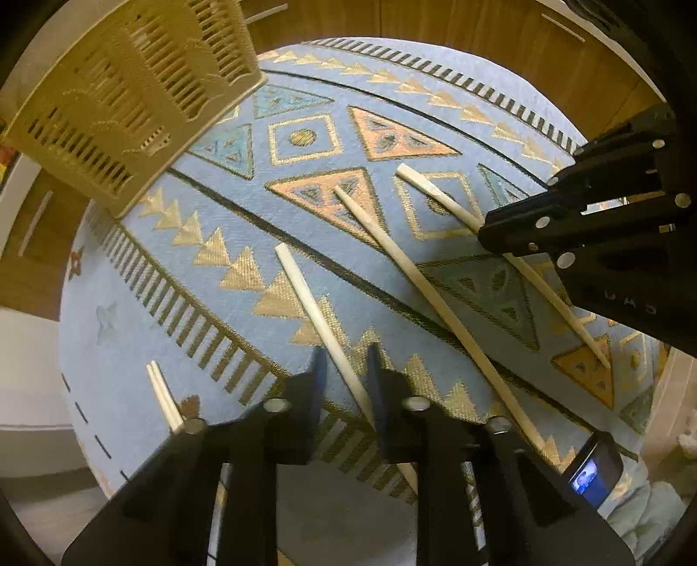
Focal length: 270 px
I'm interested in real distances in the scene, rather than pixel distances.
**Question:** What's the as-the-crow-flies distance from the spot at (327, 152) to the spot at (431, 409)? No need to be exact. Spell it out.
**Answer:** Sixteen centimetres

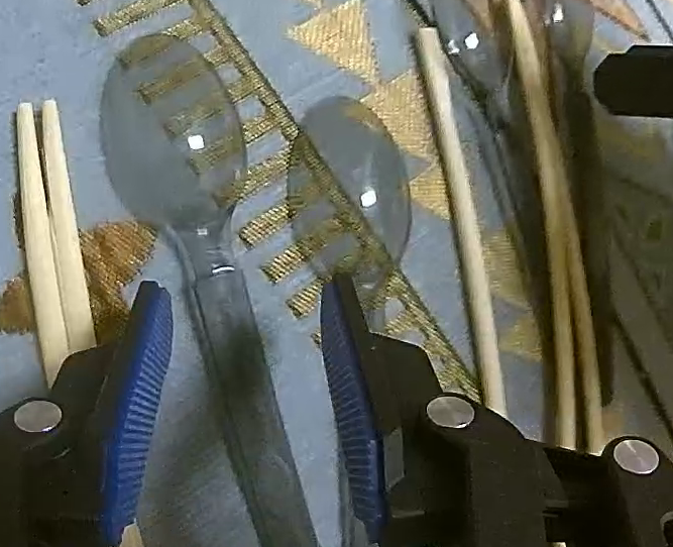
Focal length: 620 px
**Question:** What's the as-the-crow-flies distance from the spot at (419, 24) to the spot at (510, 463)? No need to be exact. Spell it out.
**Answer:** Fifteen centimetres

